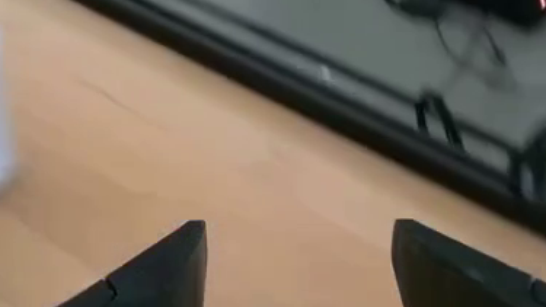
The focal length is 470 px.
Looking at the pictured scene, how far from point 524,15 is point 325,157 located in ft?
7.322

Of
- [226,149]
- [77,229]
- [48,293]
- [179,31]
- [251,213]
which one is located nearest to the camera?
[48,293]

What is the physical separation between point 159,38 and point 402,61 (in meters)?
1.616

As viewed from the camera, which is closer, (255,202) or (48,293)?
(48,293)

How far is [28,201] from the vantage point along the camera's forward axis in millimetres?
239

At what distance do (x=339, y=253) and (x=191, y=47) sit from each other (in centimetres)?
17.2

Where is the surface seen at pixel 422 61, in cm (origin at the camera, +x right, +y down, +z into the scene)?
(57.7, -35.4, 184.0)

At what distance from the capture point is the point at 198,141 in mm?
284

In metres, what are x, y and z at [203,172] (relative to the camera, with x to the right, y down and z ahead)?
(-0.040, 0.011, 0.269)

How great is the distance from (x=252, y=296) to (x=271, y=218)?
0.151 feet

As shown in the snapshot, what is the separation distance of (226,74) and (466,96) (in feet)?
5.282

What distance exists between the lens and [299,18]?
74.53 inches

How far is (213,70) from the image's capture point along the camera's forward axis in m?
0.323

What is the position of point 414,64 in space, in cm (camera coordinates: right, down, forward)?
(53.6, -33.8, 181.5)

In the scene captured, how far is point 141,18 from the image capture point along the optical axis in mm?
329

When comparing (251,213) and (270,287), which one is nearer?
(270,287)

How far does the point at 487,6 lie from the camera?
2.180 meters

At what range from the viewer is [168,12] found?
1.095 feet

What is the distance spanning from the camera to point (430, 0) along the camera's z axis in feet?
7.046

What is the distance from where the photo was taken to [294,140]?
0.975 ft

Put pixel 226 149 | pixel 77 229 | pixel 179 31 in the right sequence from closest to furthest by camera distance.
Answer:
pixel 77 229
pixel 226 149
pixel 179 31

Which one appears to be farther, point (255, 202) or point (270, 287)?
point (255, 202)

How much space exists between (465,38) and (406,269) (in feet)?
6.924
